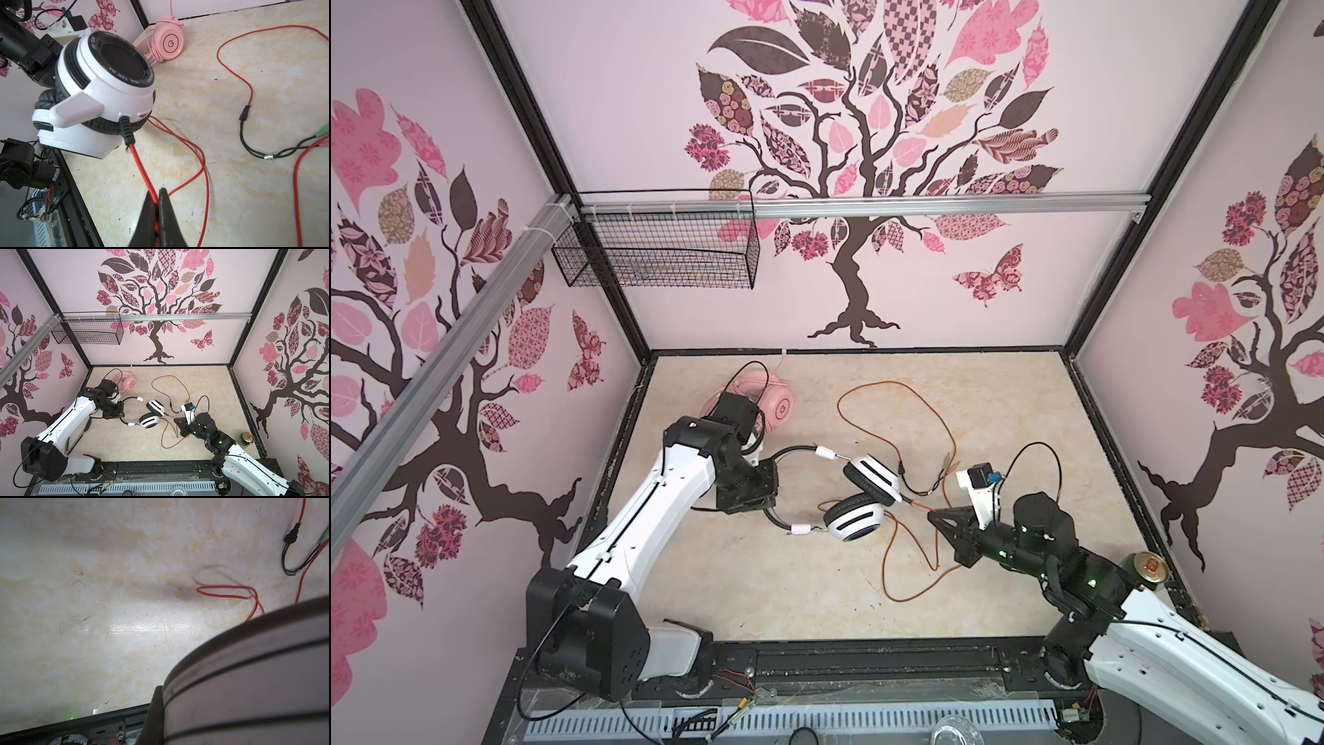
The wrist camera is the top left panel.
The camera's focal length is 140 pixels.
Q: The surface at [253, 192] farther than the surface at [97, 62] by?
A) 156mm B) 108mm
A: B
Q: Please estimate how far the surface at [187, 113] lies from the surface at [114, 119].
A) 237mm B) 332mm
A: A
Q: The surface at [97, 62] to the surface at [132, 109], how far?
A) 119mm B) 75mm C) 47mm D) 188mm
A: C
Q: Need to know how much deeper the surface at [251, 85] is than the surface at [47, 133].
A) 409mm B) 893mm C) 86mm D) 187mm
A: D
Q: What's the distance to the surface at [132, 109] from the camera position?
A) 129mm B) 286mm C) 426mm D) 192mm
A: A
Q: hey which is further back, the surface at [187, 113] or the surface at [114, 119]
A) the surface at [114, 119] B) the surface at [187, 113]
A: B
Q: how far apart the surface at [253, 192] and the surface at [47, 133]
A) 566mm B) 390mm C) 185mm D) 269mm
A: D
